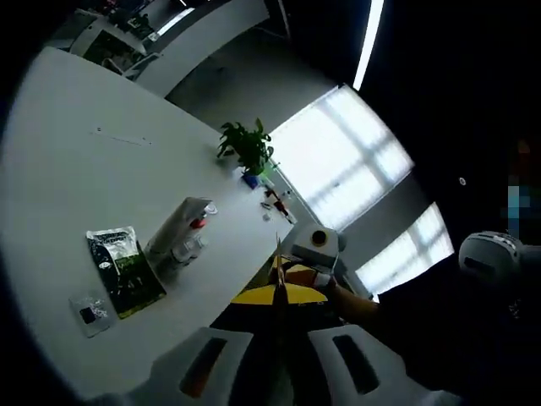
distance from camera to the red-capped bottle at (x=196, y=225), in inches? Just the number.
12.1
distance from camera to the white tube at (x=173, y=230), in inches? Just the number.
10.4
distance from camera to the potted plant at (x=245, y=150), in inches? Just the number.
40.7
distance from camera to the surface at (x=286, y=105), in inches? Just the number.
97.6
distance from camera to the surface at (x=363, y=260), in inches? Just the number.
91.6
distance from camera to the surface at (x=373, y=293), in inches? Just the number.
90.2
